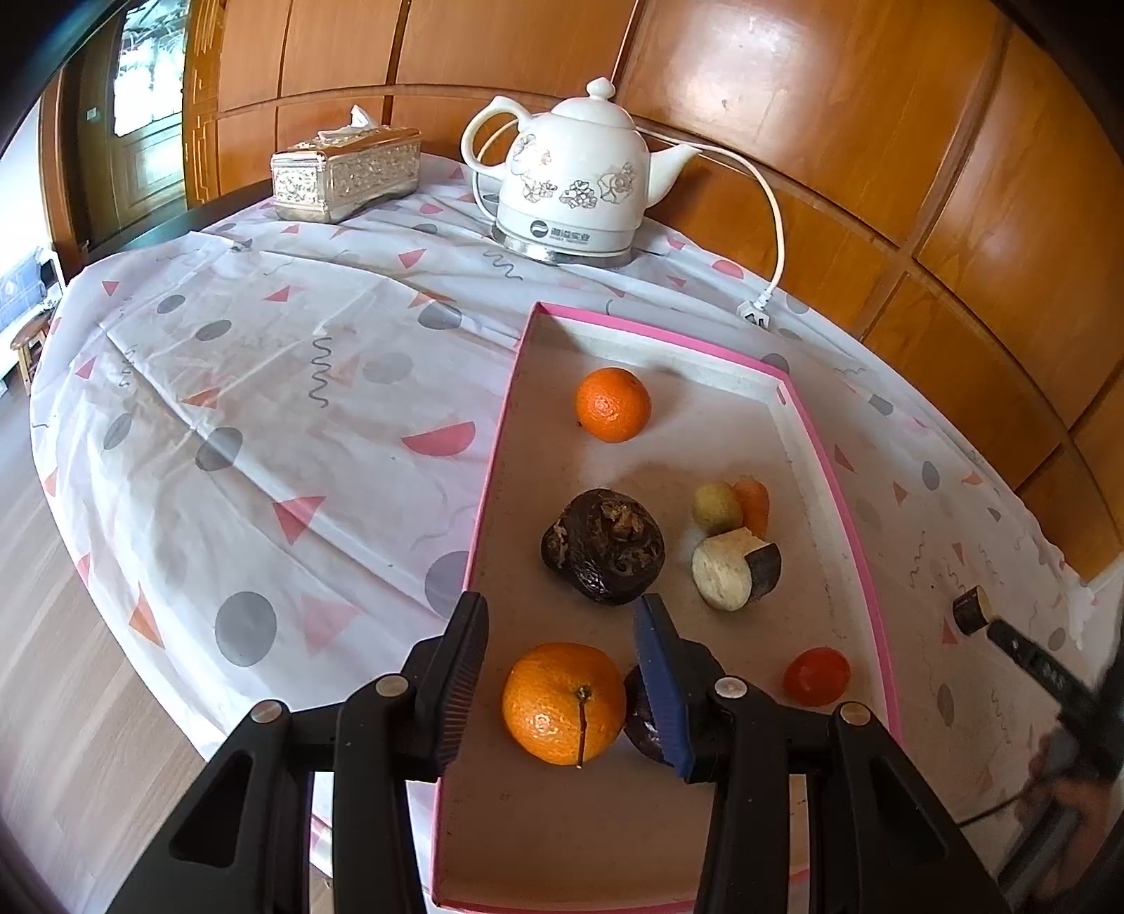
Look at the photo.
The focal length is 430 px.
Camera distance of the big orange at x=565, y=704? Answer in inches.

Approximately 4.4 inches.

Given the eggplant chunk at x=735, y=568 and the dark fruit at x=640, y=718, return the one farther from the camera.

The eggplant chunk is further.

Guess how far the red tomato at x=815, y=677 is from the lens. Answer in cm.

It's 14.4 centimetres away.

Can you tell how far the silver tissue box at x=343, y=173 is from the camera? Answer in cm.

Close to 33.8 centimetres.

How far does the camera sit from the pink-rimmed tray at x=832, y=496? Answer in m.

It's about 0.212 metres away.

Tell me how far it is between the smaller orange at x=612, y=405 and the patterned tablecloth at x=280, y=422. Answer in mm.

Around 174 millimetres.

